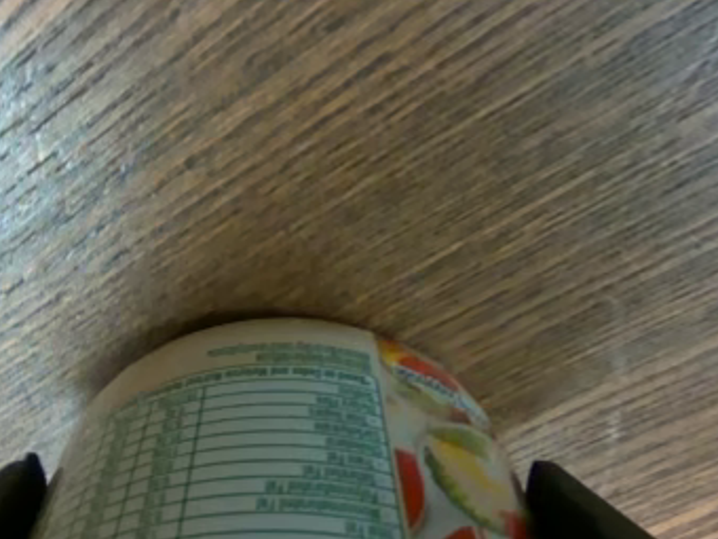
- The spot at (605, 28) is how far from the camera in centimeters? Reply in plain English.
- Depth: 8.0 centimeters.
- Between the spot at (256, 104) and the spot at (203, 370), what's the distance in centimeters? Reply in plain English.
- Best guess: 3.3 centimeters.
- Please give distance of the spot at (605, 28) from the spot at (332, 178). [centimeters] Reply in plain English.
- My estimate is 3.6 centimeters.
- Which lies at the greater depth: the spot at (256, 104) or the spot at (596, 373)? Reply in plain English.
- The spot at (596, 373) lies farther out.
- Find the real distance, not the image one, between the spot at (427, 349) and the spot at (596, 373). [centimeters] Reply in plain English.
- They're about 2.5 centimeters apart.
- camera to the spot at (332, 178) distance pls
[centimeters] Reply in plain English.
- Depth: 8.7 centimeters.
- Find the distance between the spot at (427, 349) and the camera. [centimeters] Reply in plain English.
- That's 10.1 centimeters.
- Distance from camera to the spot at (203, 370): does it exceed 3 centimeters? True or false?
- True.
